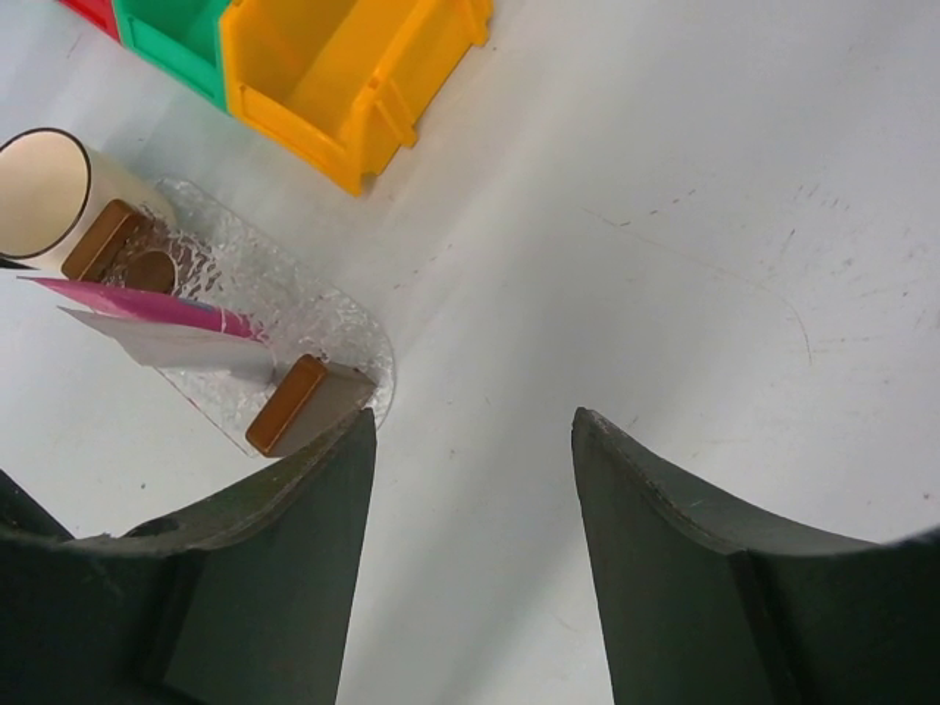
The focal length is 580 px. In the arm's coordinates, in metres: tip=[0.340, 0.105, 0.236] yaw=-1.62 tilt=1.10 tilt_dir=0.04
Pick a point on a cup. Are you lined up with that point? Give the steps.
Cup: pixel (56, 182)
Going straight down, the gripper lands at: (540, 453)
Error right in the picture ≈ -0.320 m
Error up in the picture ≈ 0.184 m
Picture right, in the arm's axes = (cos(yaw), sin(yaw)) = (cos(-1.62), sin(-1.62)) = (-0.049, -0.999)
Picture up, in the arm's axes = (-sin(yaw), cos(yaw)) = (0.999, -0.049)
Move = error right · picture right + error up · picture up = -0.320 · (-0.049, -0.999) + 0.184 · (0.999, -0.049) = (0.199, 0.311) m
Goal = tip + move = (0.340, 0.105) + (0.199, 0.311) = (0.539, 0.416) m
Length of the move = √(0.199² + 0.311²) = 0.369 m
Lined up (within 0.02 m)? 0.369 ≥ 0.02, so no
